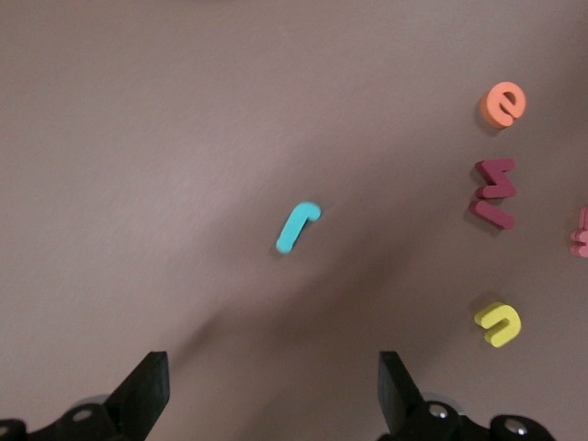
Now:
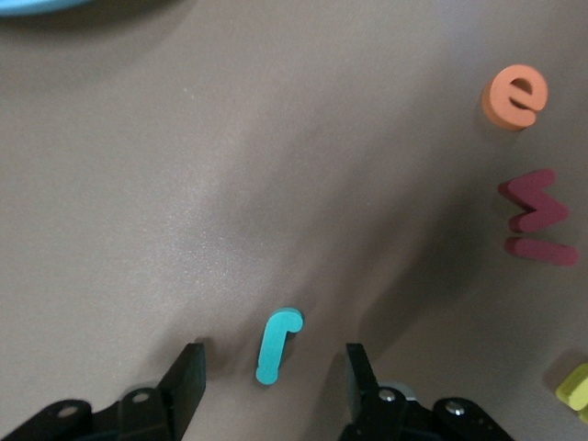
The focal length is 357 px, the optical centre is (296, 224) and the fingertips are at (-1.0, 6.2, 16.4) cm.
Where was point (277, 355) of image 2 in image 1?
[296, 233]
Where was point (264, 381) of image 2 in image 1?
[282, 248]
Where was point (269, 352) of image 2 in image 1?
[290, 230]
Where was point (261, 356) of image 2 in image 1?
[283, 231]
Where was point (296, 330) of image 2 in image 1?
[314, 218]
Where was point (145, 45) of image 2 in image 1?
out of view
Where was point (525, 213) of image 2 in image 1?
[489, 185]
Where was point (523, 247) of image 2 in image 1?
[481, 208]
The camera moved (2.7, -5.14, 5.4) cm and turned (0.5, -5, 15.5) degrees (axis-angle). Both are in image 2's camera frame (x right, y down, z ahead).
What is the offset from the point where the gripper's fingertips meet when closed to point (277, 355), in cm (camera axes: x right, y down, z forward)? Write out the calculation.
Match in image 1: (296, 233)
Lens distortion: small
Without the rotation = (296, 233) rotated by (-0.5, 5, -15.5) degrees = (330, 232)
Parallax in y = 232 − 355 = -123 px
Pixels from centre = 232 − 224 = 8 px
Depth = (focal length × move down − pixels from centre × move ahead) ÷ parallax = (357 × (-5.14) − 8 × 5.4) ÷ (-123) = (-1834.98 − 43.2) ÷ (-123) = -1878.18 ÷ (-123) = 15.3 cm
Right of the camera = (x − centre x) × depth ÷ focal length = (277 − 296) × 15.3 ÷ 357 = -0.8 cm
Down from the camera = (y − centre y) × depth ÷ focal length = (355 − 224) × 15.3 ÷ 357 = 5.6 cm
From the fingertips = (right, down, depth) − fingertips = (-0.8, 5.6, 15.3) − (-1.0, 6.2, 16.4) = (0.2, -0.6, -1.1) cm
Between the fingers? yes
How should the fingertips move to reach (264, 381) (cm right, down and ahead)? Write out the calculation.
Match in image 1: (282, 248)
Lens distortion: small
Without the rotation = (282, 248) rotated by (-0.5, 5, -15.5) degrees = (320, 250)
Parallax in y = 250 − 381 = -131 px
Pixels from centre = 250 − 224 = 26 px
Depth = (focal length × move down − pixels from centre × move ahead) ÷ parallax = (357 × (-5.14) − 26 × 5.4) ÷ (-131) = (-1834.98 − 140.4) ÷ (-131) = -1975.38 ÷ (-131) = 15.1 cm
Right of the camera = (x − centre x) × depth ÷ focal length = (264 − 296) × 15.1 ÷ 357 = -1.4 cm
Down from the camera = (y − centre y) × depth ÷ focal length = (381 − 224) × 15.1 ÷ 357 = 6.6 cm
From the fingertips = (right, down, depth) − fingertips = (-1.4, 6.6, 15.1) − (-1.0, 6.2, 16.4) = (-0.4, 0.4, -1.3) cm
Between the fingers? yes
